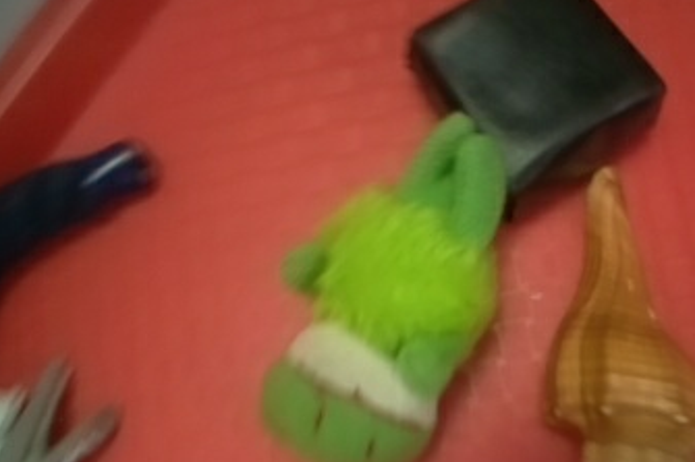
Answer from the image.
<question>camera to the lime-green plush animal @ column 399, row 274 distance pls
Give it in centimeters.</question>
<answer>13.5</answer>
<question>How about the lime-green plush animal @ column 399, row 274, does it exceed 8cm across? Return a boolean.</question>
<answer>false</answer>
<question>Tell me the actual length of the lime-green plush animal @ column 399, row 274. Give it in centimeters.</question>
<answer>7.6</answer>
